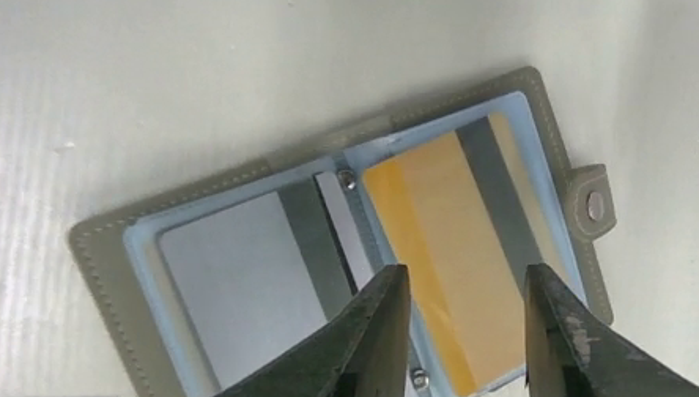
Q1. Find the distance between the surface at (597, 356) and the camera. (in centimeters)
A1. 8.9 cm

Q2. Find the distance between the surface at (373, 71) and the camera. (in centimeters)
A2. 22.7 cm

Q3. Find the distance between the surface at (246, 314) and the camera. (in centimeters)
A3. 21.3 cm

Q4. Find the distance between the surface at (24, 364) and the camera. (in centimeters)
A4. 20.9 cm

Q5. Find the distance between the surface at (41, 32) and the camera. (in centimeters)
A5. 20.7 cm

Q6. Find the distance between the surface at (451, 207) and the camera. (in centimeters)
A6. 22.7 cm

